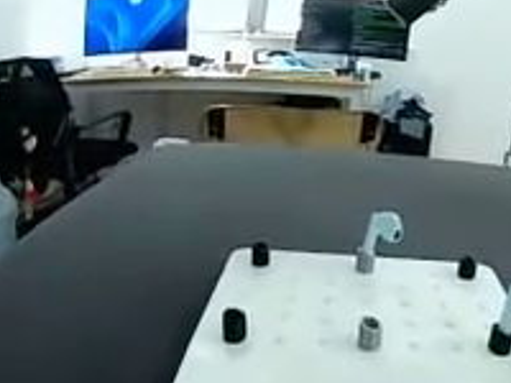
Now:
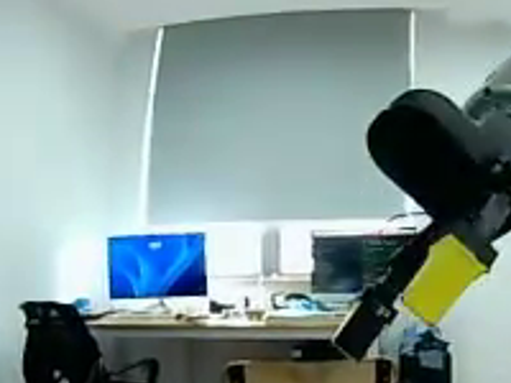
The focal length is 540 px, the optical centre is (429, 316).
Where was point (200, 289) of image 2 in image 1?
[180, 43]
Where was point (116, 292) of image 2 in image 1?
[91, 48]
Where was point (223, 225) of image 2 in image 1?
out of view
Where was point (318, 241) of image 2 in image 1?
[309, 0]
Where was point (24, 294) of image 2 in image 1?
out of view
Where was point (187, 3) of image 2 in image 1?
out of view
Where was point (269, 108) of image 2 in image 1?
out of view
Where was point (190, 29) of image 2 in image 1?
out of view
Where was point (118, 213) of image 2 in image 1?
out of view
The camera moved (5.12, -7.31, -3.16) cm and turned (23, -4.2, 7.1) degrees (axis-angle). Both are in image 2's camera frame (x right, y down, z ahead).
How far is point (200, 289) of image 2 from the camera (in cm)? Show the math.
Same point in image 1: (180, 43)
Lens distortion: too large to triangulate
Depth by eye ≈ 254.0 cm
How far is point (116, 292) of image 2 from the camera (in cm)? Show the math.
Same point in image 1: (91, 48)
Lens distortion: too large to triangulate
Depth by eye ≈ 247.2 cm
